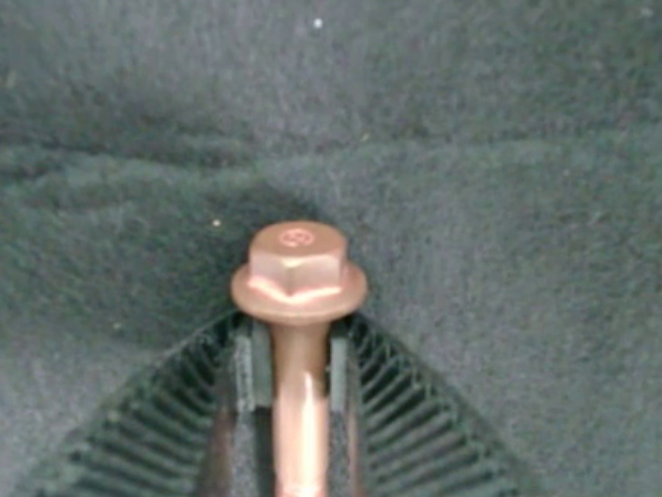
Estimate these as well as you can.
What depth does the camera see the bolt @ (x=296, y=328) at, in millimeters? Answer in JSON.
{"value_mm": 113}
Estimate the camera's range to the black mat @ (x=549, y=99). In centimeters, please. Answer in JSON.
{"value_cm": 11}
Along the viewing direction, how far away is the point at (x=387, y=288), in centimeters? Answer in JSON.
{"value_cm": 12}
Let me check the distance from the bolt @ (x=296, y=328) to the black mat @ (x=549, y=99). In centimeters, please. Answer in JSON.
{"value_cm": 5}
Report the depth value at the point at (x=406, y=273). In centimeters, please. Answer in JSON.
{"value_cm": 12}
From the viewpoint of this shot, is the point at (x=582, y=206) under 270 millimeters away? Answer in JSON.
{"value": true}
